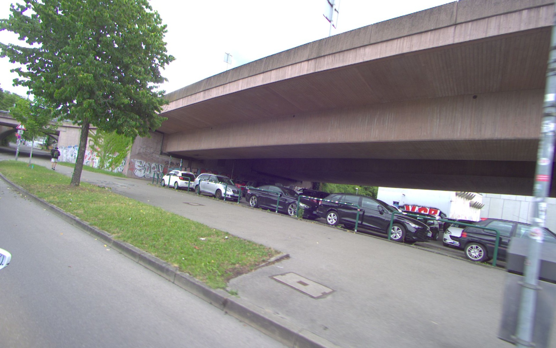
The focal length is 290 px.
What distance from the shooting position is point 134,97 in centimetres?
1033

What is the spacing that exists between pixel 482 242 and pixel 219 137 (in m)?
20.6

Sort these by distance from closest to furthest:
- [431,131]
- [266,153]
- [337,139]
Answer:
[431,131] < [337,139] < [266,153]

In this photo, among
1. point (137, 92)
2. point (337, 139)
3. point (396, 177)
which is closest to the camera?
point (137, 92)

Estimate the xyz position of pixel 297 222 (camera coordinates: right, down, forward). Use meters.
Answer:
(0.73, 1.54, 11.19)

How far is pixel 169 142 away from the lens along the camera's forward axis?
32.4m

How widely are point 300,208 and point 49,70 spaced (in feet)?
35.0

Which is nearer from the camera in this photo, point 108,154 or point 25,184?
point 25,184

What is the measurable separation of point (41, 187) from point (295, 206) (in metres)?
9.97

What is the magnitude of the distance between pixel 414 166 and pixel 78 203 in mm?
23695

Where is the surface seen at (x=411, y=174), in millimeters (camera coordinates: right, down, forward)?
(11387, -632, 24681)

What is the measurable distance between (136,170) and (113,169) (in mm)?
4811

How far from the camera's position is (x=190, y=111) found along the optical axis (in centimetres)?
2257

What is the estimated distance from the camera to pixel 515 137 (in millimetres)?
11741

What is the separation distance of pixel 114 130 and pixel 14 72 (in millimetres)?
3586

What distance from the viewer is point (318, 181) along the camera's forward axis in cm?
4327

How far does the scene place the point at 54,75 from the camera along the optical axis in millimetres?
9611

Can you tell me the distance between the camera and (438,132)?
44.0 ft

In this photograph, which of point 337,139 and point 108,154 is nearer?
point 337,139

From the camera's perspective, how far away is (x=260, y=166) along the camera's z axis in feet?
130

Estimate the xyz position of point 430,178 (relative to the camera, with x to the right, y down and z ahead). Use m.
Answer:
(13.42, -0.28, 25.33)

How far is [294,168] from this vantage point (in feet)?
112

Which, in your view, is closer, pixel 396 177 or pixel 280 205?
pixel 280 205
